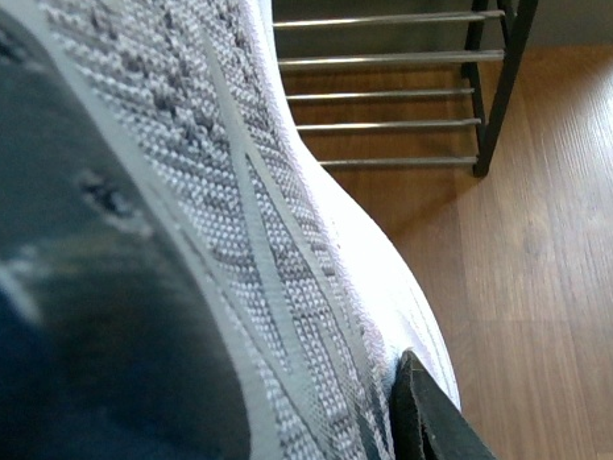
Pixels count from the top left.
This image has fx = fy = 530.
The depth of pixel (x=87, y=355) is 45 millimetres.
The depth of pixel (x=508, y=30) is 526 millimetres.
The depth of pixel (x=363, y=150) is 700 millimetres.
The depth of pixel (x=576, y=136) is 672 millimetres.
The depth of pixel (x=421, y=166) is 674 millimetres.
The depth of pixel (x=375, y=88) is 753 millimetres.
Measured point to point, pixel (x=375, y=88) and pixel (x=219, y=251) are 730 millimetres apart.
